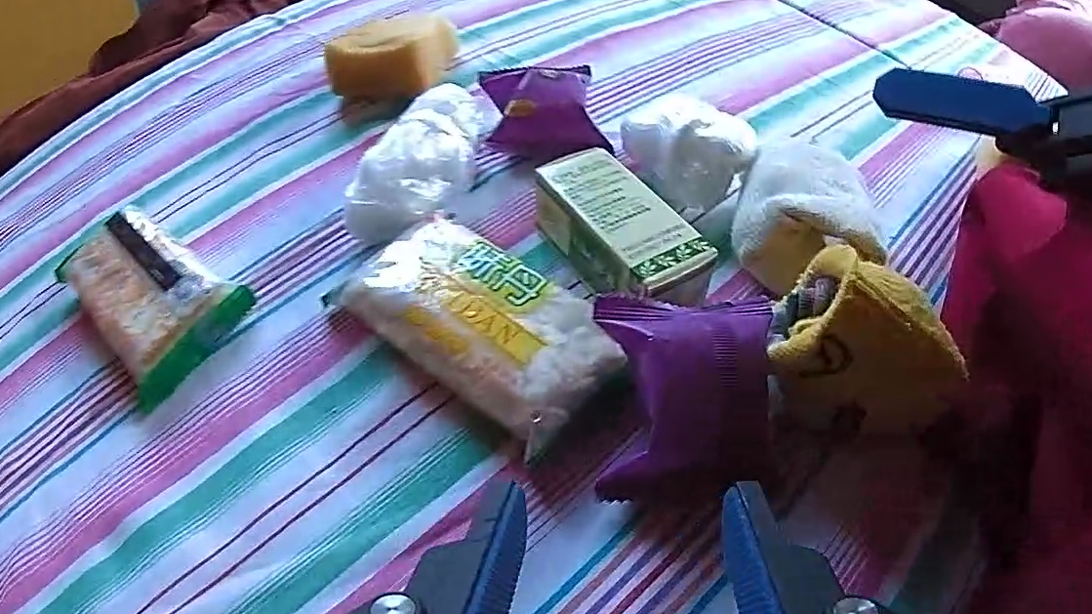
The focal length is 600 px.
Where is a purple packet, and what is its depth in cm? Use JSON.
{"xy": [692, 397], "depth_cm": 15.8}
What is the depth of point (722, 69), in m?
0.34
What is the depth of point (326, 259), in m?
0.22
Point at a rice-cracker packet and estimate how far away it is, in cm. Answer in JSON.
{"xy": [472, 329], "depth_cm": 18.0}
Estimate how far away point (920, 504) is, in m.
0.18
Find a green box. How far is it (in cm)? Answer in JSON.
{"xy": [624, 217], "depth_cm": 20.3}
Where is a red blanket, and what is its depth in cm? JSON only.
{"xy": [1068, 417], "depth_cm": 14.8}
